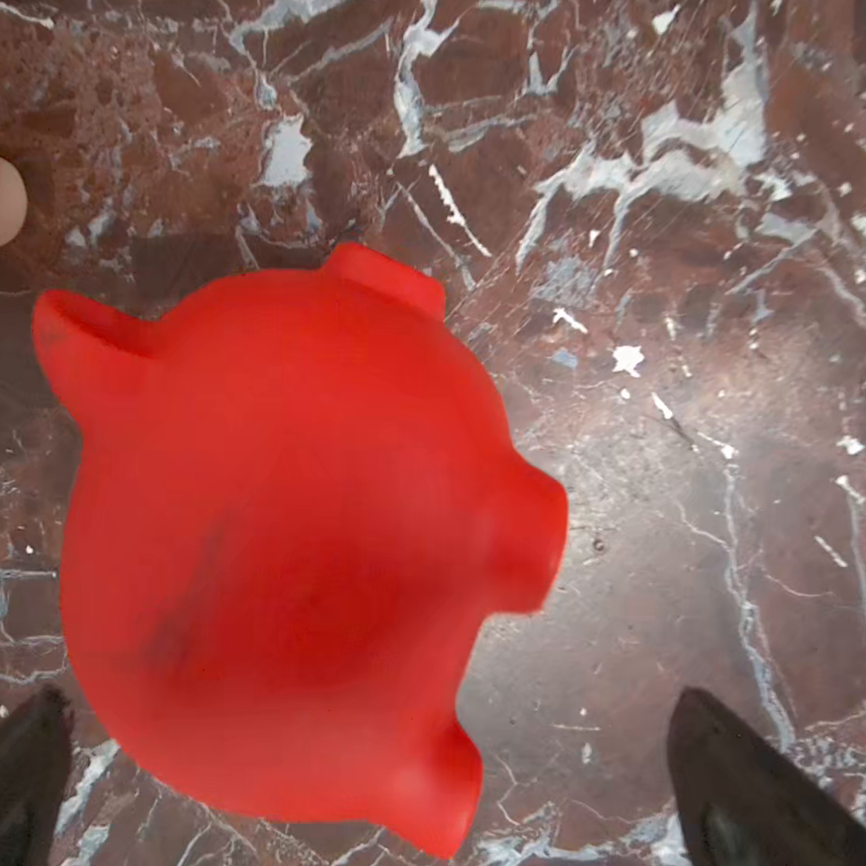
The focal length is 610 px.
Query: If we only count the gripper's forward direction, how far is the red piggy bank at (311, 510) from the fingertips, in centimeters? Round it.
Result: Still 2 centimeters.
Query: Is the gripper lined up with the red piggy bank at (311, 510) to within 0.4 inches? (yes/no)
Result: No
